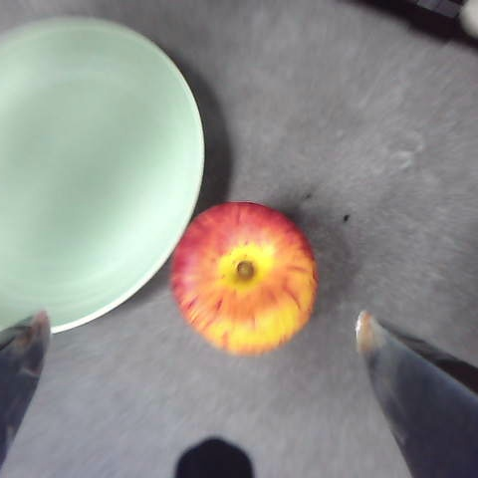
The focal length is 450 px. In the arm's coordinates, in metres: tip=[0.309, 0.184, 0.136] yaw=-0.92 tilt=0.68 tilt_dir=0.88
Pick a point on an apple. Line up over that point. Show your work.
Apple: pixel (244, 266)
Where the gripper would land: (230, 338)
Offset right in the image ≈ 0.006 m
Offset up in the image ≈ 0.031 m
Image right, in the arm's axes = (cos(yaw), sin(yaw)) = (cos(-0.92), sin(-0.92)) = (0.606, -0.796)
Image up, in the arm's axes = (-sin(yaw), cos(yaw)) = (0.796, 0.606)
Move = offset right × image right + offset up × image up = 0.006 × (0.606, -0.796) + 0.031 × (0.796, 0.606) = (0.028, 0.014) m
Target = tip + move = (0.309, 0.184) + (0.028, 0.014) = (0.337, 0.198) m
Length of the move = √(0.028² + 0.014²) = 0.031 m
Lined up before moving (within 0.02 m)? 0.031 ≥ 0.02, so no
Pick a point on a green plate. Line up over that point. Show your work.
Green plate: pixel (47, 184)
Where the gripper would land: (230, 338)
Offset right in the image ≈ -0.130 m
Offset up in the image ≈ 0.104 m
Image right, in the arm's axes = (cos(yaw), sin(yaw)) = (cos(-0.92), sin(-0.92)) = (0.606, -0.796)
Image up, in the arm's axes = (-sin(yaw), cos(yaw)) = (0.796, 0.606)
Move = offset right × image right + offset up × image up = -0.130 × (0.606, -0.796) + 0.104 × (0.796, 0.606) = (0.004, 0.167) m
Target = tip + move = (0.309, 0.184) + (0.004, 0.167) = (0.313, 0.351) m
Length of the move = √(0.004² + 0.167²) = 0.167 m
Lined up before moving (within 0.02 m)? 0.167 ≥ 0.02, so no
